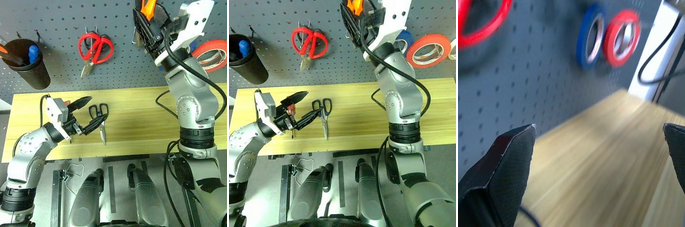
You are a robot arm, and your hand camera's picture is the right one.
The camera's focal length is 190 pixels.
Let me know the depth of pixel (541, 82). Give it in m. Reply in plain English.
From the lens, pixel (541, 82) is about 0.304 meters away.
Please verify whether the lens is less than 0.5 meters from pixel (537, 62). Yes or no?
Yes.
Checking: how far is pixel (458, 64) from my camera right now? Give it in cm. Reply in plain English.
The camera sees pixel (458, 64) at a depth of 19.1 centimeters.
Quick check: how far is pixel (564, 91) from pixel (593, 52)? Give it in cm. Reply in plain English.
A string stretched from pixel (564, 91) to pixel (593, 52) would measure 9.4 centimeters.
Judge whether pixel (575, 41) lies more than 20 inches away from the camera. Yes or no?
No.
